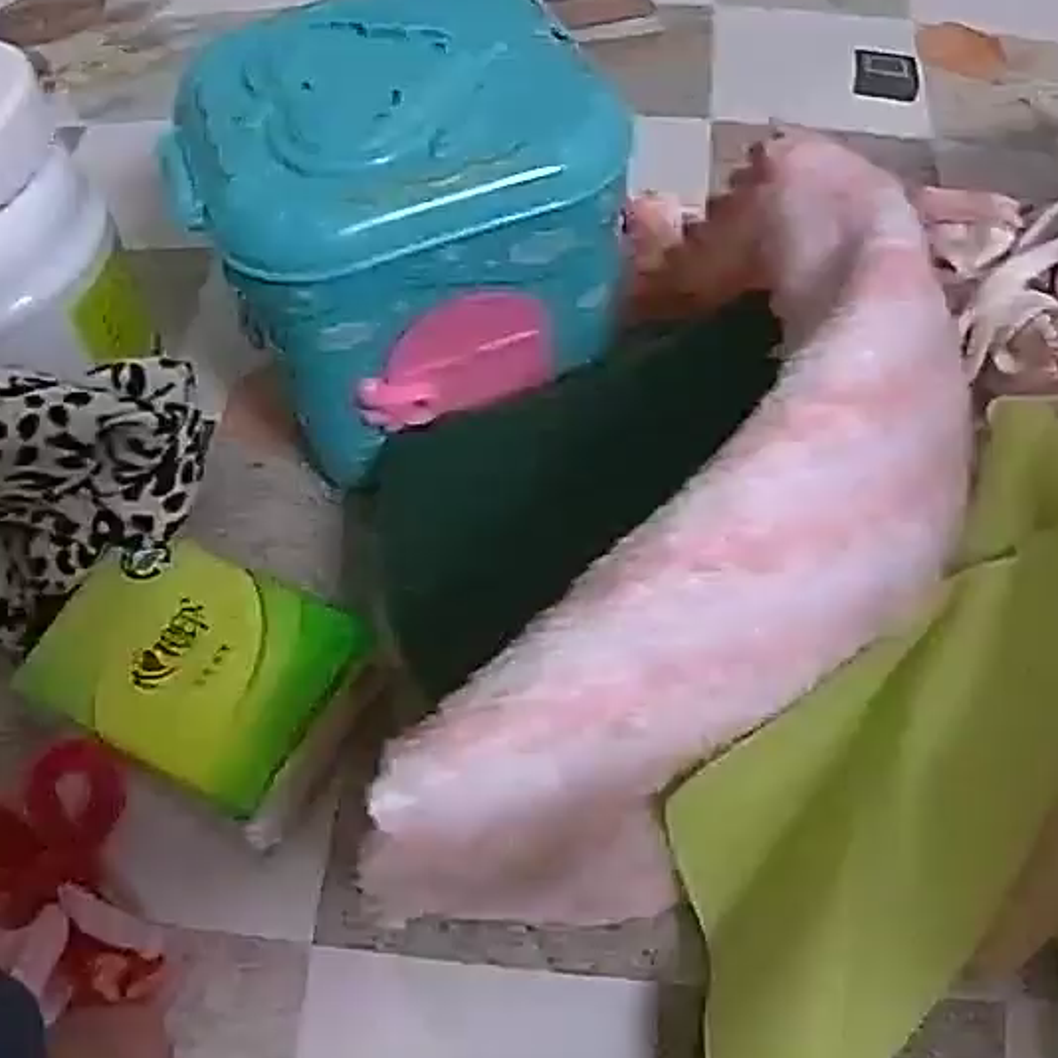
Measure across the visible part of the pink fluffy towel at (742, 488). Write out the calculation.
True size ~ 14.4 cm
Endpoints: (547, 922), (885, 173)
Size in the image = sqrt((885 - 547)**2 + (922 - 173)**2) = 822 px
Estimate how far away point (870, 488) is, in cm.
18.4
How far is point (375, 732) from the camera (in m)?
0.245
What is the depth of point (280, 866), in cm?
23.2
